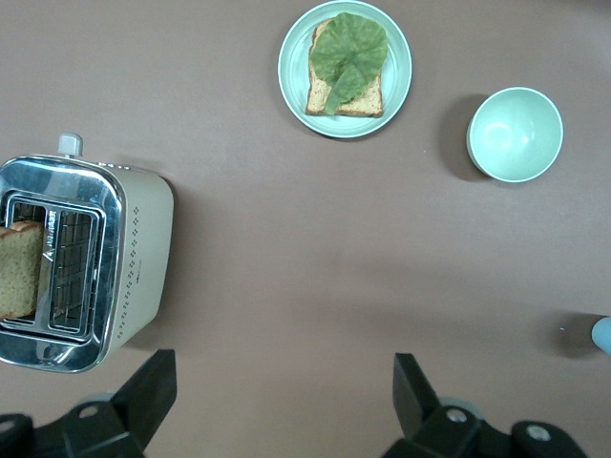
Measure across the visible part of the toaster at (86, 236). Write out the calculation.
Real size ≈ 24.8 cm
Opposite edges: (86, 161), (86, 369)
Size in the image = 369 − 161 = 208 px
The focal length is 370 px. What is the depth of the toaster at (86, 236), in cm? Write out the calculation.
Depth = focal length × real size / size in the image = 370 × 24.8 / 208 = 44.1 cm
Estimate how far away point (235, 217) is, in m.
0.59
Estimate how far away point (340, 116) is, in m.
0.57
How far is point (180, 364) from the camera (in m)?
0.62
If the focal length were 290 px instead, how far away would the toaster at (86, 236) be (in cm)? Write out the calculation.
Depth = focal length × real size / size in the image = 290 × 24.8 / 208 = 34.6 cm
